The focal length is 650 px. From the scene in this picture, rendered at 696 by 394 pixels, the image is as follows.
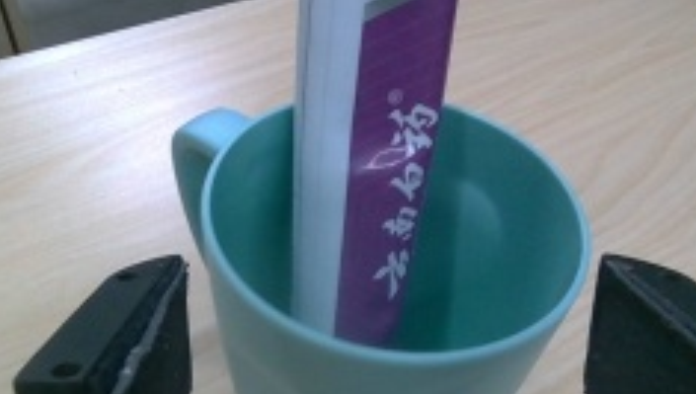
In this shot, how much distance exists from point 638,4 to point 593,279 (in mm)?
281

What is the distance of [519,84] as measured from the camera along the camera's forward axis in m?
0.38

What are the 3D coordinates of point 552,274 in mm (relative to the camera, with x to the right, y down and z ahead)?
(49, 19, 155)

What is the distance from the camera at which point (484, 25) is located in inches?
16.87

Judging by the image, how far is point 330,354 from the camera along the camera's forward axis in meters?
0.12

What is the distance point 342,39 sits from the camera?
5.44 inches

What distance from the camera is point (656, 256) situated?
0.28 metres

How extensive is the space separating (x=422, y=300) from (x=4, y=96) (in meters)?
0.25

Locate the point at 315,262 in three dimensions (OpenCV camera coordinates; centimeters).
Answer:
(-0.8, 1.6, 16.0)

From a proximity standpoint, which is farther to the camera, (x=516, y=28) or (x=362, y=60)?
(x=516, y=28)

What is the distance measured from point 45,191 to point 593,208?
25.0 cm

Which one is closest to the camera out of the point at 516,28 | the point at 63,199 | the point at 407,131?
the point at 407,131

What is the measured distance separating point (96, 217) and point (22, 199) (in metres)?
0.04

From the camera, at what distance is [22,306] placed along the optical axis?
0.23m

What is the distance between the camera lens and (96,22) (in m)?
1.64

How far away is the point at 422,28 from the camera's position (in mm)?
139

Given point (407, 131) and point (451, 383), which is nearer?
point (451, 383)

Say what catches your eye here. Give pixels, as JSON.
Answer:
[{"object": "teal plastic mug", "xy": [395, 348]}]
